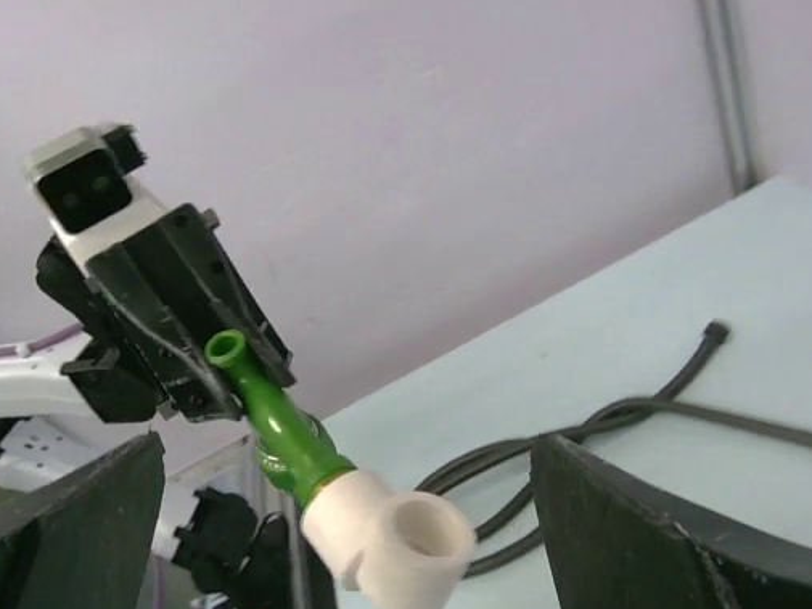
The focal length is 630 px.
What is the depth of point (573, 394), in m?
0.70
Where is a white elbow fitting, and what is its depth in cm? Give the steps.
Position in the image: (401, 547)
Edges: (355, 588), (418, 493)
Size in the image = sqrt((418 - 355)^2 + (588 - 493)^2) = 114 px
Physical size: about 3.9 cm
Distance = focal length * physical size / size in the image = 630 * 3.9 / 114 = 21.6 cm
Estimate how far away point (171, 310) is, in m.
0.33
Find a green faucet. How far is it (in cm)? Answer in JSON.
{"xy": [298, 453], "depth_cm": 25.8}
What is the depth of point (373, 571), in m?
0.21
